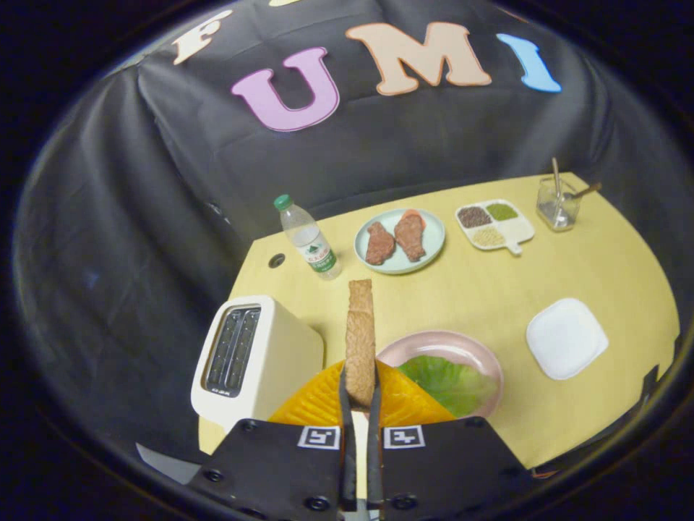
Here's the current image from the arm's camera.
The z-distance from the camera to pixel x=431, y=379 is 0.274 m.
Between pixel x=199, y=310 and pixel x=332, y=295, the one that comes first in depth is pixel x=332, y=295.
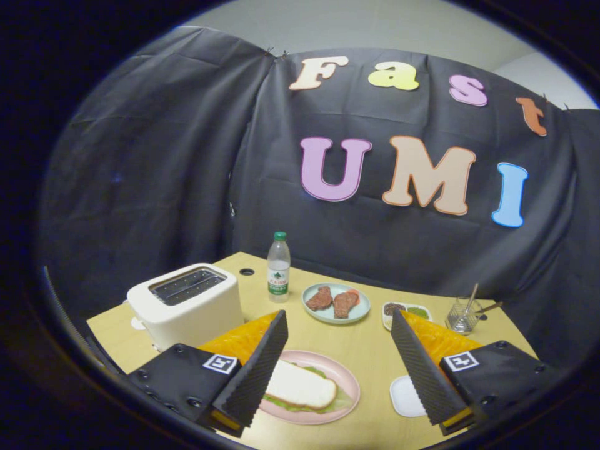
The z-distance from the camera to pixel x=410, y=131 is 0.699 m.
Between pixel x=417, y=160 and pixel x=220, y=322, the one that comes first in depth is pixel x=220, y=322.
